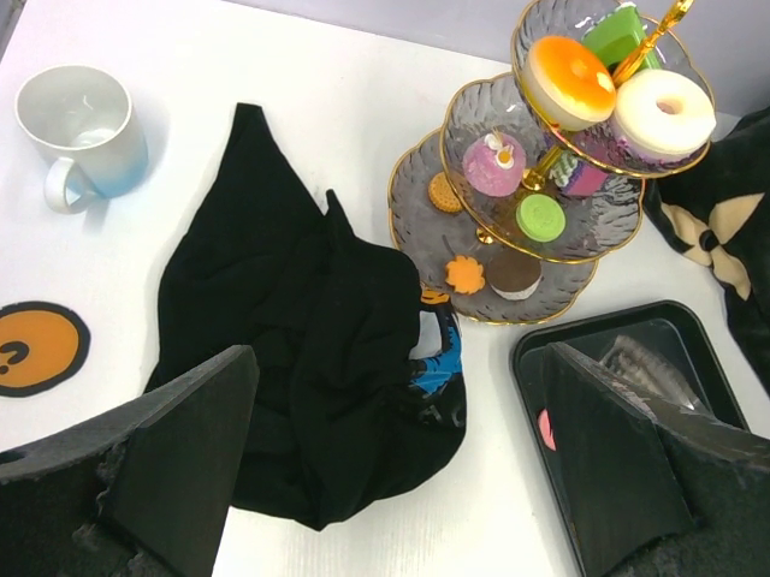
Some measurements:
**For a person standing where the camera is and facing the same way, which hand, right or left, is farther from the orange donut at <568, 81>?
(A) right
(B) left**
(B)

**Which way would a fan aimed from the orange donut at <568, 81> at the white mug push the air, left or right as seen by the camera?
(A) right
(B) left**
(B)

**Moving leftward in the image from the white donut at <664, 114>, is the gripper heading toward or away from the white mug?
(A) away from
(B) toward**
(B)

